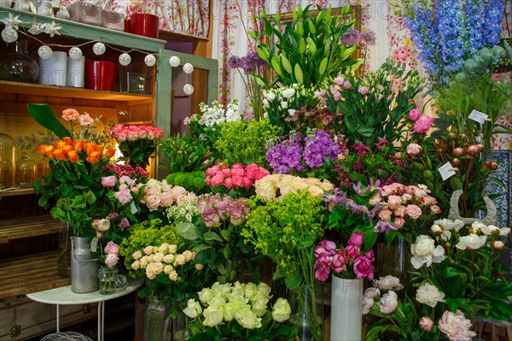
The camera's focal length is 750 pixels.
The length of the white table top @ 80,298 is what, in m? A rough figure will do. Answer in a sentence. From one end to the other, the white table top @ 80,298 is roughly 0.5 meters.
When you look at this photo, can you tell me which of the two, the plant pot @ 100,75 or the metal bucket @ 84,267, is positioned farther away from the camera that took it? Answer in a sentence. Of the plant pot @ 100,75 and the metal bucket @ 84,267, the camera is farther from the plant pot.
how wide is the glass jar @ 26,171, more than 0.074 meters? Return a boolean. True
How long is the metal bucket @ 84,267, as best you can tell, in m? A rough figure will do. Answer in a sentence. The object referred to as the metal bucket @ 84,267 is roughly 0.2 meters long.
